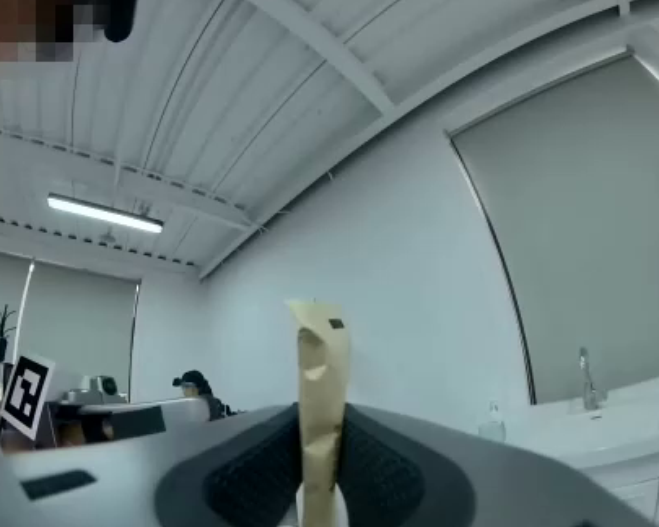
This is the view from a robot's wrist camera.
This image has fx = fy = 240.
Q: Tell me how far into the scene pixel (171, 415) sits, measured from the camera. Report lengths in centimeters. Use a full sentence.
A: From where the picture was taken, pixel (171, 415) is about 13.4 cm away.
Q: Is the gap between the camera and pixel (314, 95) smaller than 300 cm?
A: yes
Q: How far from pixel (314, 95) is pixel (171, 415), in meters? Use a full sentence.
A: Pixel (171, 415) and pixel (314, 95) sit about 1.994 m from each other.
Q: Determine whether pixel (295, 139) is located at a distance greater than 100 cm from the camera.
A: yes
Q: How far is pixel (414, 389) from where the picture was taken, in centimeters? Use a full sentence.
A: From the lens, pixel (414, 389) is about 121.9 cm away.
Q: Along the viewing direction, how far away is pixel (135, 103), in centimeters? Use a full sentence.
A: The z-distance from the camera to pixel (135, 103) is 135.6 cm.
